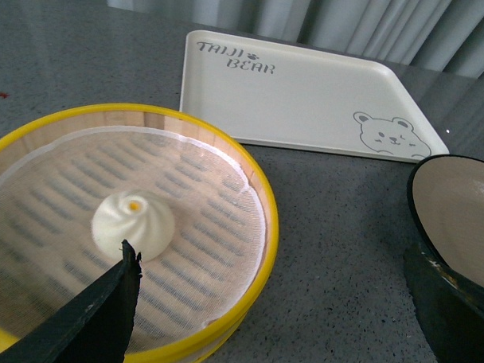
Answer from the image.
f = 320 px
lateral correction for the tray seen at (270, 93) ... right
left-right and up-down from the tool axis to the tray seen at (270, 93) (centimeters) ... right 4 and down 4
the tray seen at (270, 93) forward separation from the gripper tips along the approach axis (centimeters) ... 43
